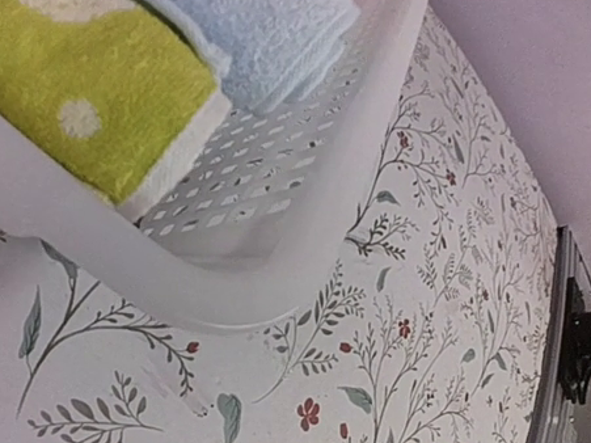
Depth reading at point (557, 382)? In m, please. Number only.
0.476
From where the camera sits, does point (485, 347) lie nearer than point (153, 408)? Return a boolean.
false
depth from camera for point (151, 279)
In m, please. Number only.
0.084
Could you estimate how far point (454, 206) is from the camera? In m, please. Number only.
0.401
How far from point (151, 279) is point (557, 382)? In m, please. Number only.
0.567
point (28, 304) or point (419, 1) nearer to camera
point (28, 304)
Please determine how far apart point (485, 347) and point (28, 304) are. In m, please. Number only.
0.364
